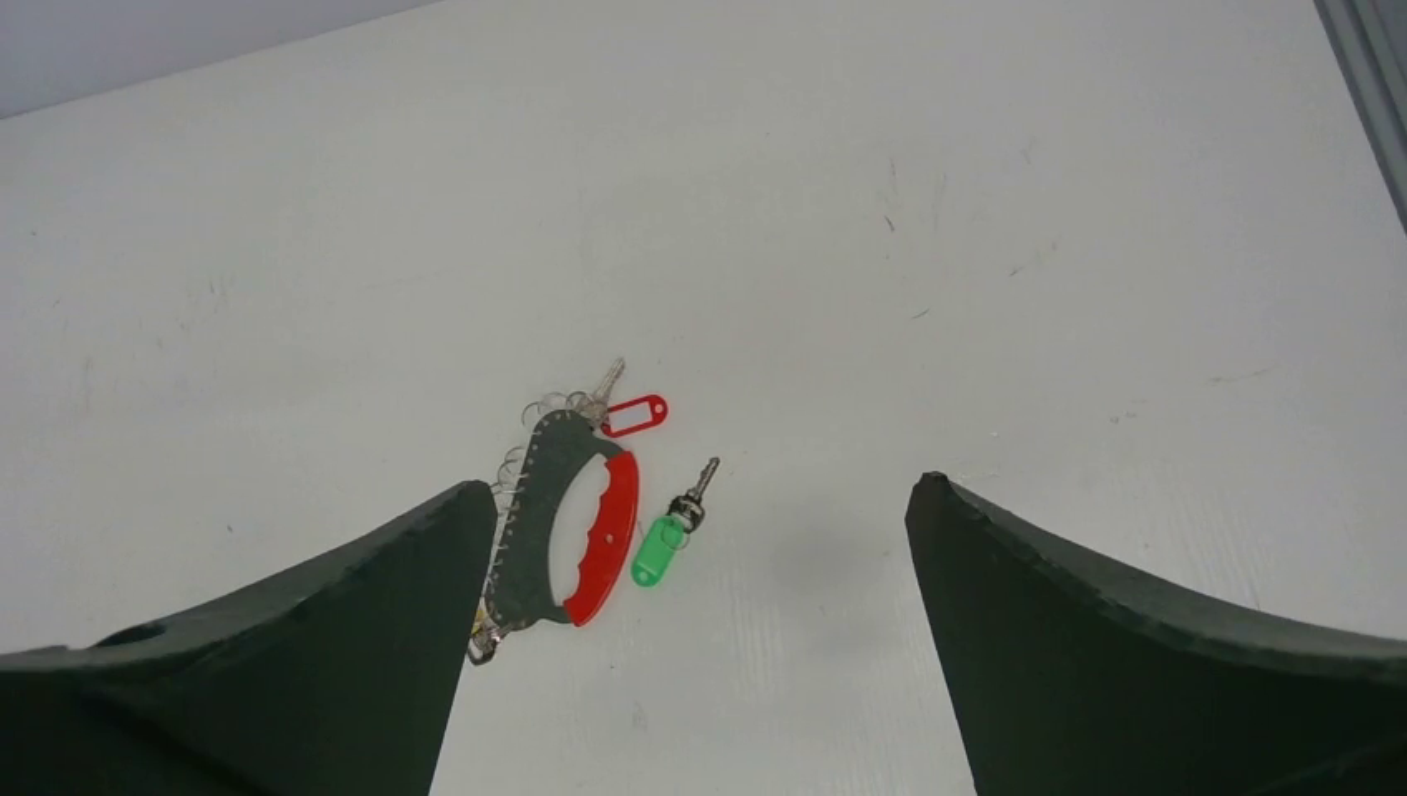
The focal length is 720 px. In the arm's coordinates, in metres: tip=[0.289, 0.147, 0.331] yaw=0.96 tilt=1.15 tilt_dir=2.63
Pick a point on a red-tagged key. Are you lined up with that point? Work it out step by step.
Red-tagged key: pixel (642, 413)
Going straight down, the gripper lands at: (810, 558)
Offset right in the picture ≈ -0.110 m
Offset up in the picture ≈ 0.100 m
Picture right, in the arm's axes = (cos(yaw), sin(yaw)) = (cos(0.96), sin(0.96)) = (0.574, 0.819)
Picture up, in the arm's axes = (-sin(yaw), cos(yaw)) = (-0.819, 0.574)
Move = offset right × picture right + offset up × picture up = -0.110 × (0.574, 0.819) + 0.100 × (-0.819, 0.574) = (-0.145, -0.033) m
New position = tip + move = (0.289, 0.147) + (-0.145, -0.033) = (0.144, 0.114) m
Distance to move = √((-0.145)² + (-0.033)²) = 0.149 m
Lined up (within 0.02 m)? 0.149 ≥ 0.02, so no
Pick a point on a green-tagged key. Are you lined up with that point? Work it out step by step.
Green-tagged key: pixel (666, 539)
Going straight down, the gripper lands at: (810, 558)
Offset right in the picture ≈ -0.092 m
Offset up in the picture ≈ 0.013 m
Picture right, in the arm's axes = (cos(yaw), sin(yaw)) = (cos(0.96), sin(0.96)) = (0.574, 0.819)
Picture up, in the arm's axes = (-sin(yaw), cos(yaw)) = (-0.819, 0.574)
Move = offset right × picture right + offset up × picture up = -0.092 × (0.574, 0.819) + 0.013 × (-0.819, 0.574) = (-0.063, -0.068) m
New position = tip + move = (0.289, 0.147) + (-0.063, -0.068) = (0.226, 0.079) m
Distance to move = √((-0.063)² + (-0.068)²) = 0.093 m
Lined up (within 0.02 m)? 0.093 ≥ 0.02, so no
